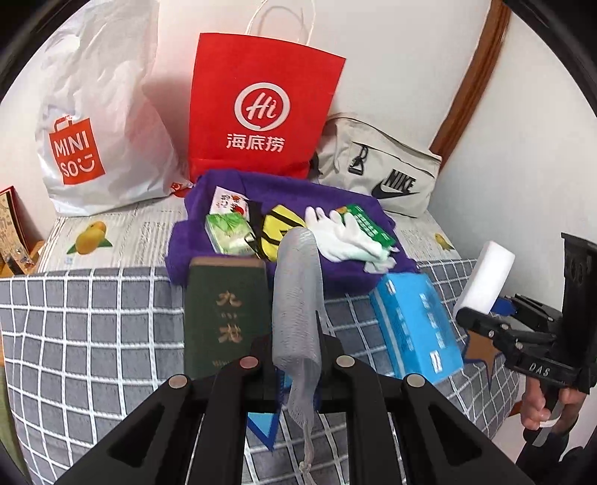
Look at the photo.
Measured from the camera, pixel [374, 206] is 0.434 meters away.
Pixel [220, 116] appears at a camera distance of 0.293 meters.
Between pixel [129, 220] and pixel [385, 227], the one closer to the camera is pixel [129, 220].
